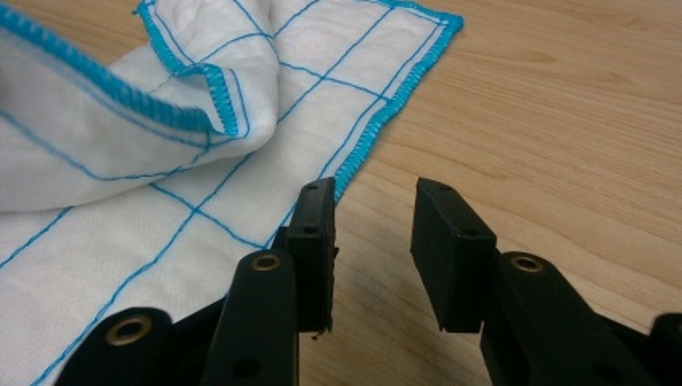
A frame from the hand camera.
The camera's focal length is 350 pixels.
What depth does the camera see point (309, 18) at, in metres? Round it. 0.21 m
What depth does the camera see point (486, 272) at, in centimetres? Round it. 7 cm
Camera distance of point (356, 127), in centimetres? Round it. 16 cm
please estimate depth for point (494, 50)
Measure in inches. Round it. 8 in
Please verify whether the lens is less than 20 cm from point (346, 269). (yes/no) yes
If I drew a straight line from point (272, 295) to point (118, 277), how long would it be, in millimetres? 95 mm
